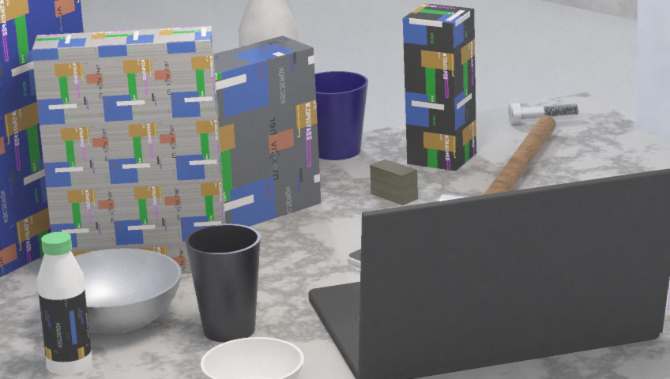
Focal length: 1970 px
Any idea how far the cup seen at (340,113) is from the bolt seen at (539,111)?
Approx. 0.29 m

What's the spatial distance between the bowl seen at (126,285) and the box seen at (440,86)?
Approx. 0.52 m

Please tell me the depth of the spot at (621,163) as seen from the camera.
Approx. 2.52 m

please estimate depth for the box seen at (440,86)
Approx. 2.49 m

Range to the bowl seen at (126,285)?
Approx. 2.20 m

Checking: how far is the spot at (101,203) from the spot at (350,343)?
Approx. 0.36 m

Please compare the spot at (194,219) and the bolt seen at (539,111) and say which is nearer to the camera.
The spot at (194,219)

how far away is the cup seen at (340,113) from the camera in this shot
Approx. 2.54 m

